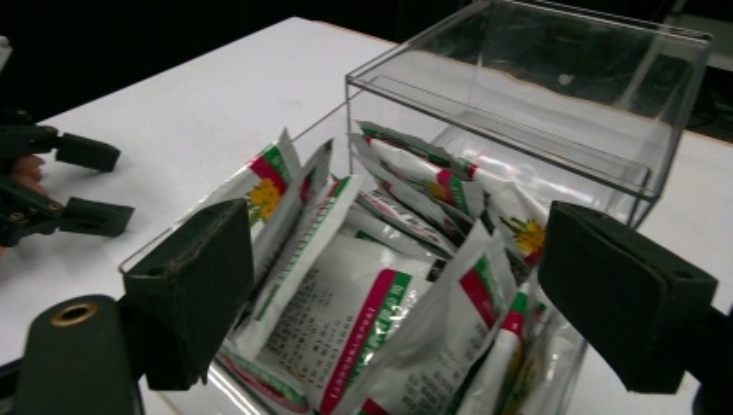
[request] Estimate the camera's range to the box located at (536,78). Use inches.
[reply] 12.6 in.
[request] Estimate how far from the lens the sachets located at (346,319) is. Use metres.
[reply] 0.145 m.
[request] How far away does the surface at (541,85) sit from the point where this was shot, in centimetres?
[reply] 32.1 cm.
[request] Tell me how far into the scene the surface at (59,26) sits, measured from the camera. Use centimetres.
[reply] 81.9 cm.
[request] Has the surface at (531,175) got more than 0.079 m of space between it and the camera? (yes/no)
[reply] Yes.
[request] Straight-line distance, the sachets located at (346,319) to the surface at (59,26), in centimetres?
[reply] 104.4 cm.
